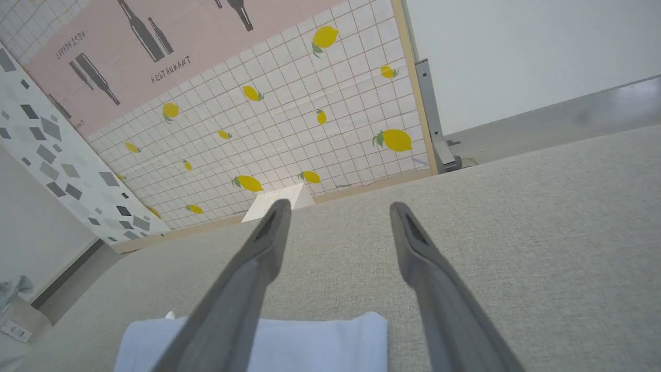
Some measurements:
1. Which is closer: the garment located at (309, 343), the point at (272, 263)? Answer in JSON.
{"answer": "point at (272, 263)"}
